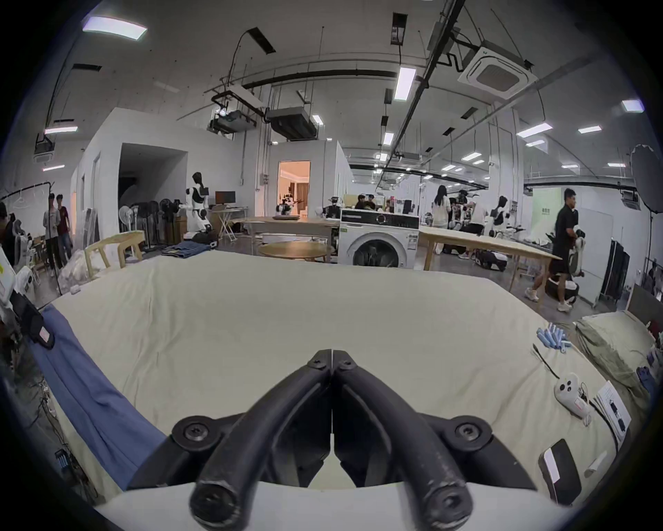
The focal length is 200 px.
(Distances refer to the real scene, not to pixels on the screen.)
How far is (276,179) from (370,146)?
4.40 metres

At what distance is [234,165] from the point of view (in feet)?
17.48

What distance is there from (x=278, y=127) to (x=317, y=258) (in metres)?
4.97

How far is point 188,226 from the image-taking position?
4055 mm

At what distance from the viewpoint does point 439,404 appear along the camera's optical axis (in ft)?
0.78

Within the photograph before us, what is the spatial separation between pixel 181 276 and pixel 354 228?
1114 millimetres

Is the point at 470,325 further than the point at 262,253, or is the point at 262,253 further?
the point at 262,253

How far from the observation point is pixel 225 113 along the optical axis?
12.527 feet

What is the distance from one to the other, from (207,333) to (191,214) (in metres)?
5.03

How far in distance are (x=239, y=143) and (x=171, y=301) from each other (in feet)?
21.98

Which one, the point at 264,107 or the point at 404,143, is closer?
the point at 264,107

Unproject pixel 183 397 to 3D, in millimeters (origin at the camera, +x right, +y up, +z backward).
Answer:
(-238, -211, -207)

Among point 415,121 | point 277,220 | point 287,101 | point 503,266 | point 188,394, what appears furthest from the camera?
point 415,121

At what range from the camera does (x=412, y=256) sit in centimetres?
138.0

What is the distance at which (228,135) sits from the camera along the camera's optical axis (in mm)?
5010

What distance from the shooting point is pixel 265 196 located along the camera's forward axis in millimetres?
6226

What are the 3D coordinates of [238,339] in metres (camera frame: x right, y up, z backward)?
(-0.204, -0.162, -0.384)

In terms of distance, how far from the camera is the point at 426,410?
0.23 meters

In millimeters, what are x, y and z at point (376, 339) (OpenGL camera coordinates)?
(104, -170, -427)

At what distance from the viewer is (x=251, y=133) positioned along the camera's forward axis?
5.06 m

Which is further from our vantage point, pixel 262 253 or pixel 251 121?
pixel 251 121

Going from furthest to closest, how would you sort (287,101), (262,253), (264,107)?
(287,101)
(264,107)
(262,253)

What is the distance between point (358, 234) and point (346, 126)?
26.391 ft
